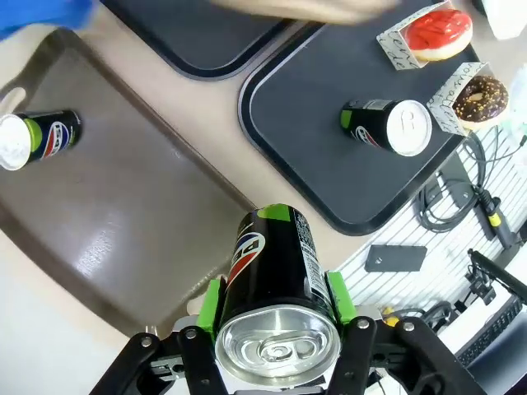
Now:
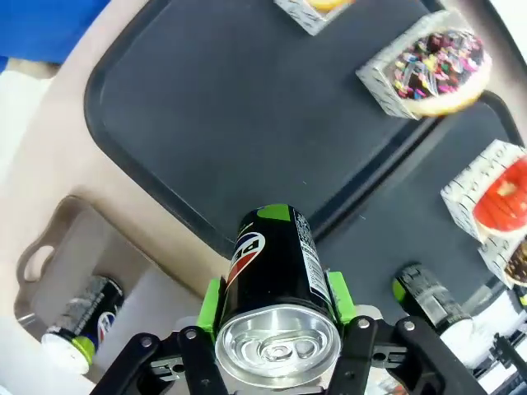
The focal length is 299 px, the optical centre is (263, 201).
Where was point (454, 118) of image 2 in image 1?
out of view
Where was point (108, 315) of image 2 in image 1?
[62, 126]
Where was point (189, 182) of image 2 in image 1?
[156, 12]
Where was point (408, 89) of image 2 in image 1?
out of view
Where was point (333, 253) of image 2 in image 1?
[280, 77]
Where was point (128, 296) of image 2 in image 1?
[84, 133]
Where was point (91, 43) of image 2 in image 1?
out of view
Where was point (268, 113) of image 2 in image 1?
out of view
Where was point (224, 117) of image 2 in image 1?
out of view
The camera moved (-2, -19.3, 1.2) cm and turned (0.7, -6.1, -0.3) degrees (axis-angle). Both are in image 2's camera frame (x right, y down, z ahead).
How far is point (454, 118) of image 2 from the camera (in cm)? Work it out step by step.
Same point in image 1: out of view, so can't triangulate
Estimated depth ≈ 26.0 cm
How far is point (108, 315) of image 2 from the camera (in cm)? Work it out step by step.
Same point in image 1: (62, 126)
Lens distortion: too large to triangulate
Estimated depth ≈ 26.6 cm
